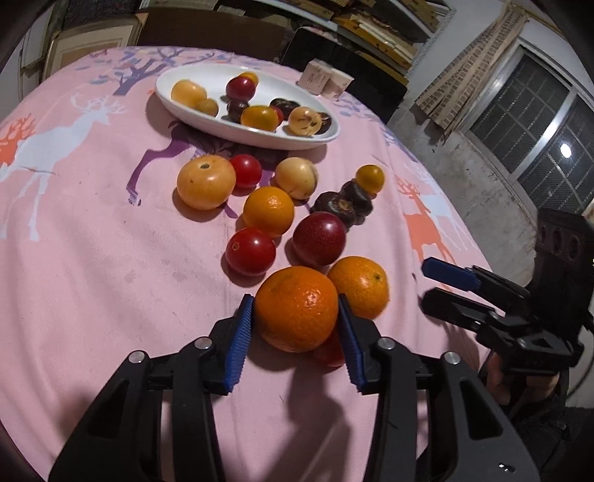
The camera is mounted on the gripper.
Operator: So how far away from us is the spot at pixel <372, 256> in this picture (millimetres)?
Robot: about 203 millimetres
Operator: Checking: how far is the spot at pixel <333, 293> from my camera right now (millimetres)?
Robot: about 109 millimetres
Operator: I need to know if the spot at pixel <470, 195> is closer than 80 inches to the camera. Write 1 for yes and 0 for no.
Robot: 1
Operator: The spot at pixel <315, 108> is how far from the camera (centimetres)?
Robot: about 32.2 centimetres
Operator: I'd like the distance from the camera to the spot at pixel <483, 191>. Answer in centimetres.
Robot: about 105.4 centimetres
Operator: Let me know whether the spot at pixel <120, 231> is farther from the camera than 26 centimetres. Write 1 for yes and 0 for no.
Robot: 0
